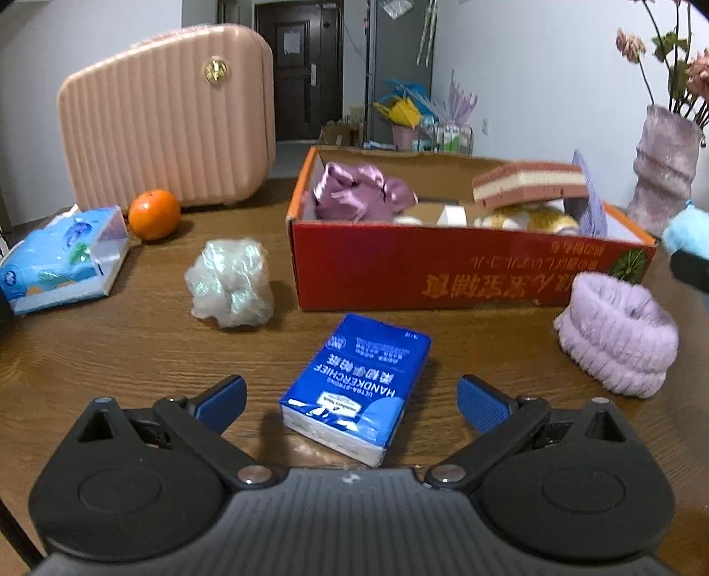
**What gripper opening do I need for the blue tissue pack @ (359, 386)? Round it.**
It measures about 0.05 m.

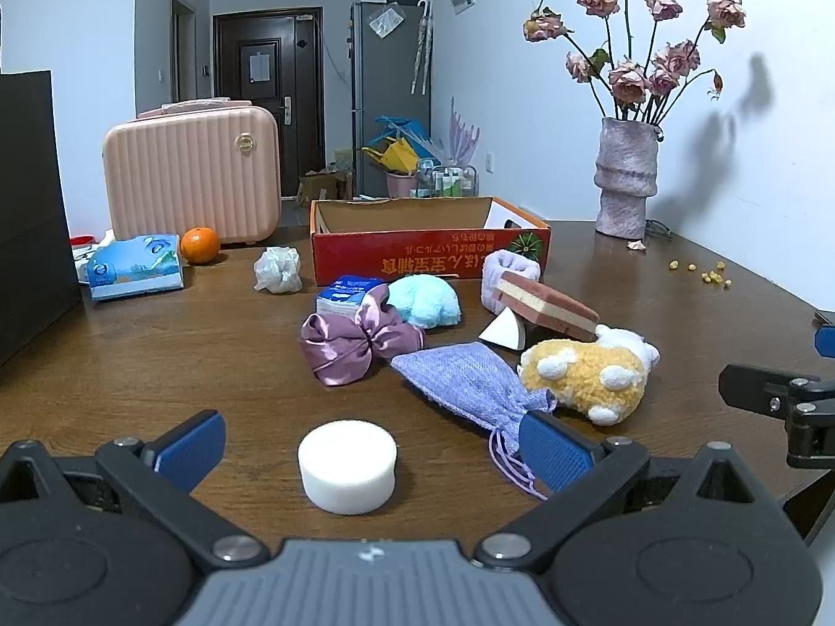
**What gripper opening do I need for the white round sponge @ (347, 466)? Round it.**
It measures about 0.06 m.

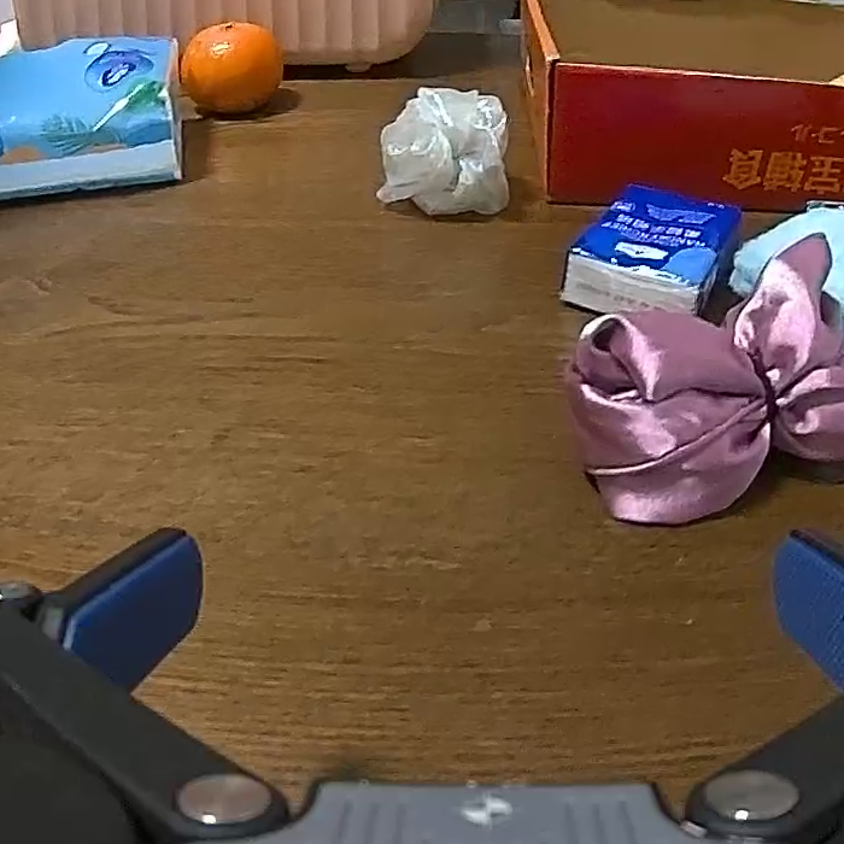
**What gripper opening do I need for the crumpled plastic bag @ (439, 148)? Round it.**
It measures about 0.06 m.

